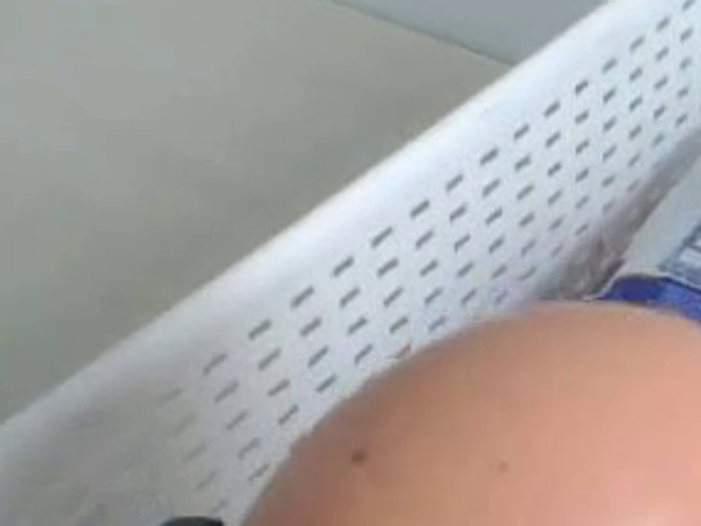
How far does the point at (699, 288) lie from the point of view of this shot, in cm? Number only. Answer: 23.5
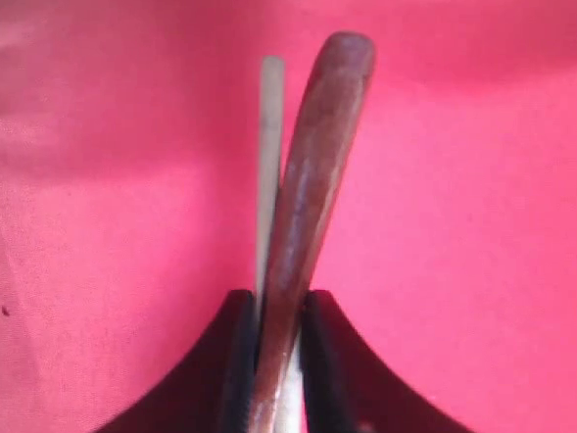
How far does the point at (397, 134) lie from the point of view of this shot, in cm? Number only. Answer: 15.5
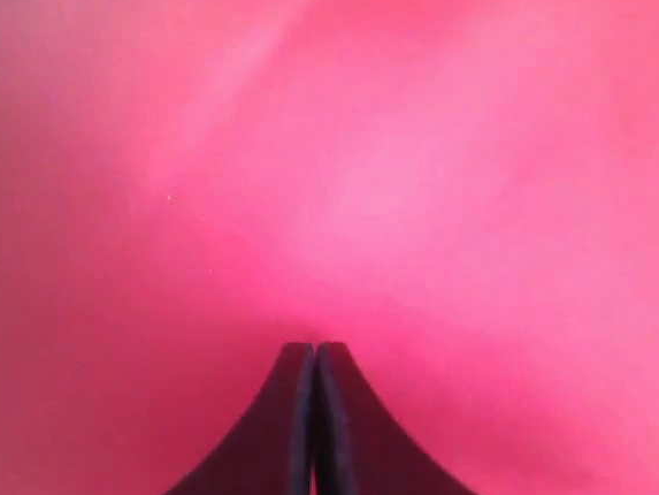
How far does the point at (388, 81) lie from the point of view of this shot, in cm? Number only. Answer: 13.4
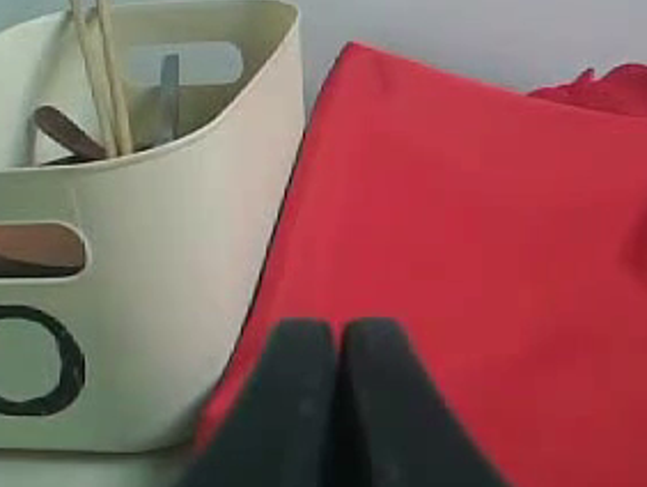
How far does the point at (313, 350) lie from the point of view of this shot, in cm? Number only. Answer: 10.9
